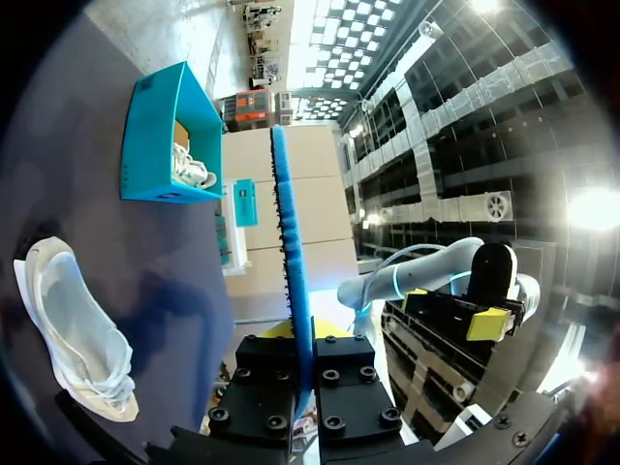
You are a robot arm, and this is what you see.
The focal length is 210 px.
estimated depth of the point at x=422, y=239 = 4.68 m
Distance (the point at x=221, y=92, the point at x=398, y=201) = 5.28 m
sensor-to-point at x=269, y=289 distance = 2.20 m
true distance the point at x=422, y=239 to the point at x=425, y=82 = 3.92 m
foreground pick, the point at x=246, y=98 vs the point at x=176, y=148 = the point at x=176, y=148
